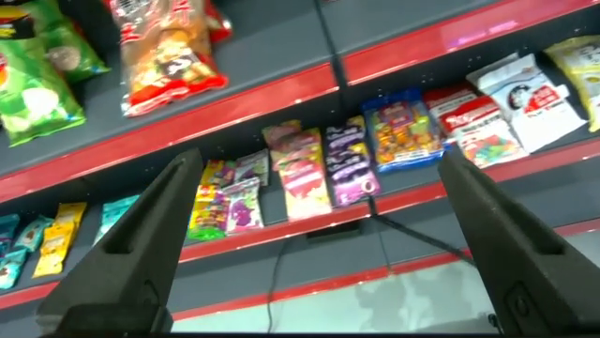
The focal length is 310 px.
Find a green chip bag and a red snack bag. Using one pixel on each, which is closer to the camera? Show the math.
Green chip bag: at (40, 109), depth ≈ 53.0 cm
Red snack bag: at (170, 71), depth ≈ 45.7 cm
Depths: 45.7 < 53.0
Closer to the camera: red snack bag
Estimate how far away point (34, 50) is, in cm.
52.2
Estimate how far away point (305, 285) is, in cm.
108.1
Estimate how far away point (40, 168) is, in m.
0.520
